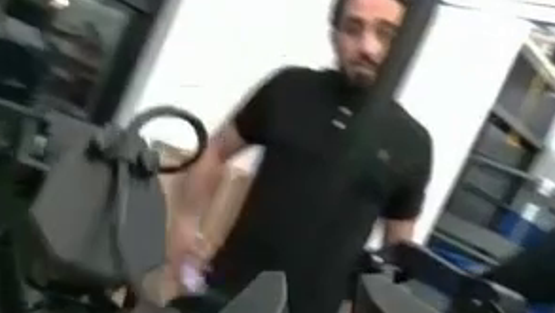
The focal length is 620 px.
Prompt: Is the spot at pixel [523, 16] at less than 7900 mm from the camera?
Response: Yes

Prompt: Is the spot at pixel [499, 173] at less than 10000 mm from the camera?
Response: Yes

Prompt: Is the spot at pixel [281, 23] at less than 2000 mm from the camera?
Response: No

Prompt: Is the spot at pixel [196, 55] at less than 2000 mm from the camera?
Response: No

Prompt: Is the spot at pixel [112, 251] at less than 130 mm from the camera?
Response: No

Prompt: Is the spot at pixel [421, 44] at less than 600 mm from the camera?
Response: No

